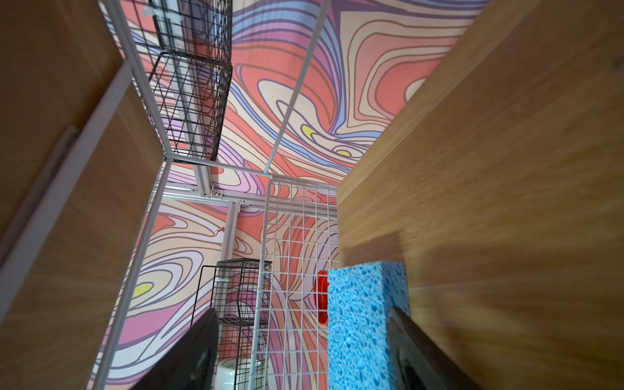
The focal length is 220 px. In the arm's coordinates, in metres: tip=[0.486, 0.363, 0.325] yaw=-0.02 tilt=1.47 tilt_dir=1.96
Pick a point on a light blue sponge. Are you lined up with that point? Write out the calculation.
Light blue sponge: pixel (367, 287)
Spot straight below the gripper: (411, 324)
Error right in the image ≈ -0.010 m
Error up in the image ≈ 0.019 m
Image right, in the arm's axes = (cos(yaw), sin(yaw)) = (cos(-0.02), sin(-0.02)) = (1.000, -0.020)
Image up, in the arm's axes = (-sin(yaw), cos(yaw)) = (0.020, 1.000)
Move = error right · image right + error up · image up = -0.010 · (1.000, -0.020) + 0.019 · (0.020, 1.000) = (-0.010, 0.019) m
Target = tip + move = (0.486, 0.363) + (-0.010, 0.019) = (0.476, 0.382) m
Length of the move = √((-0.010)² + 0.019²) = 0.021 m
Lined up (within 0.02 m)? 0.021 ≥ 0.02, so no
